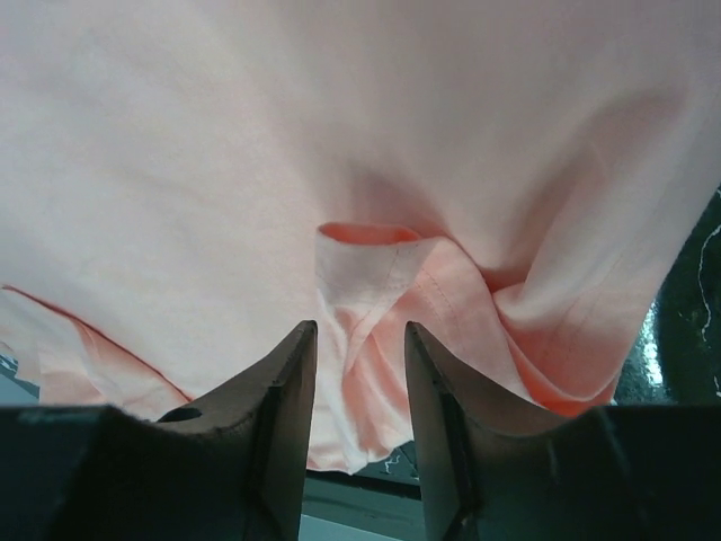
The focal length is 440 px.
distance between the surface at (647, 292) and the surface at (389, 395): 4.6 inches
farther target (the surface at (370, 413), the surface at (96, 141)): the surface at (370, 413)
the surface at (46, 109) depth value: 7.5 inches
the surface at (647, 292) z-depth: 5.6 inches
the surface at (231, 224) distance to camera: 8.0 inches
